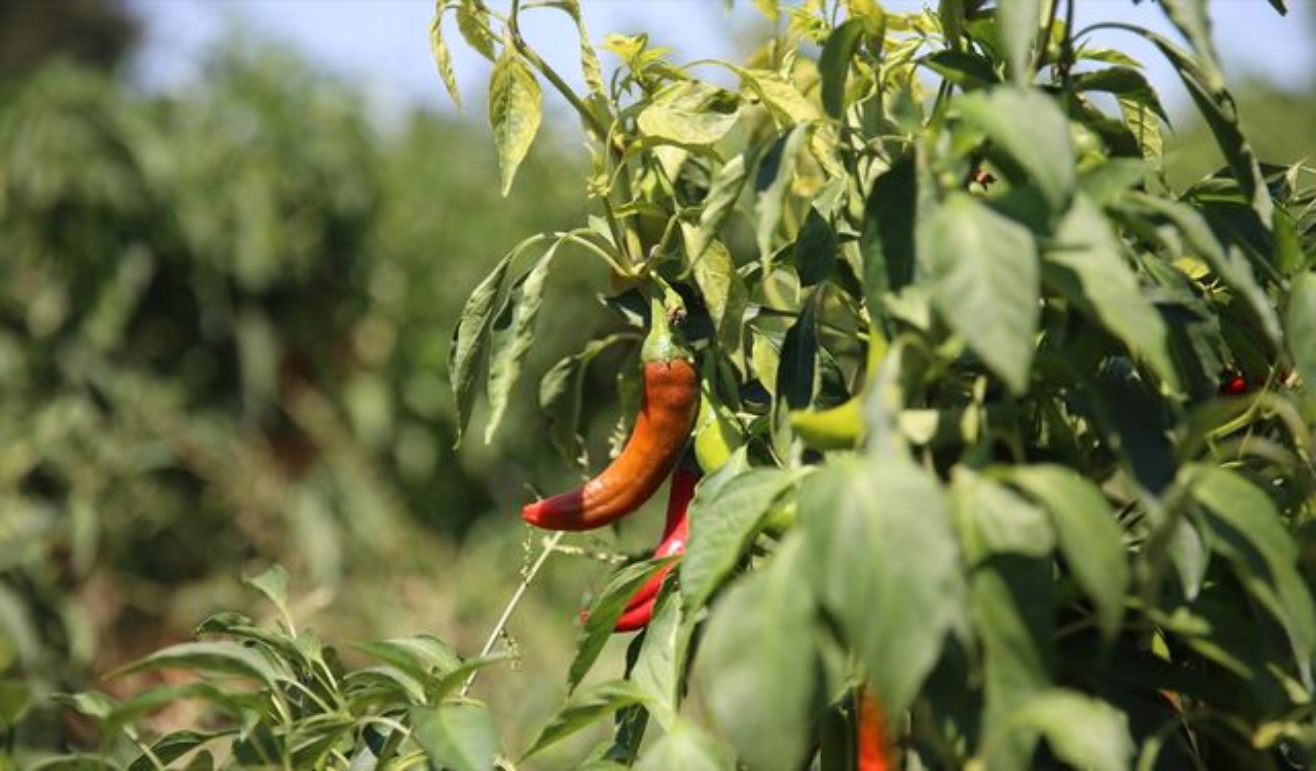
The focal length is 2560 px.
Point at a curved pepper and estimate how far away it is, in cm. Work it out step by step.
Pixel: (640, 449)
Opposite edges: (576, 529), (689, 362)
Size in pixels = √((689 − 576)² + (529 − 362)²) = 202 px
Physical size ≈ 9.9 cm
Distance from the camera = focal length × physical size ÷ size in pixels = 2560 × 9.9 ÷ 202 = 125.5 cm
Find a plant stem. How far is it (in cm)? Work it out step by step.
Pixel: (515, 603)
Opposite edges: (461, 693), (558, 531)
Size in pixels = √((558 − 461)² + (693 − 531)²) = 189 px
Physical size ≈ 10.0 cm
Distance from the camera = focal length × physical size ÷ size in pixels = 2560 × 10.0 ÷ 189 = 135.4 cm
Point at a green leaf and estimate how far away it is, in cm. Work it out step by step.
Pixel: (885, 566)
Opposite edges: (860, 459), (911, 700)
Size in pixels = √((911 − 860)² + (700 − 459)²) = 246 px
Physical size ≈ 8.5 cm
Distance from the camera = focal length × physical size ÷ size in pixels = 2560 × 8.5 ÷ 246 = 88.5 cm
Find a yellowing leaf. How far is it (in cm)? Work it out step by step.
Pixel: (513, 114)
Opposite edges: (506, 194), (515, 52)
Size in pixels = √((515 − 506)² + (194 − 52)²) = 142 px
Physical size ≈ 6.9 cm
Distance from the camera = focal length × physical size ÷ size in pixels = 2560 × 6.9 ÷ 142 = 124.4 cm
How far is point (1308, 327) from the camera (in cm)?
102.2
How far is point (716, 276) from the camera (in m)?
1.17
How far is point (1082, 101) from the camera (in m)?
1.11
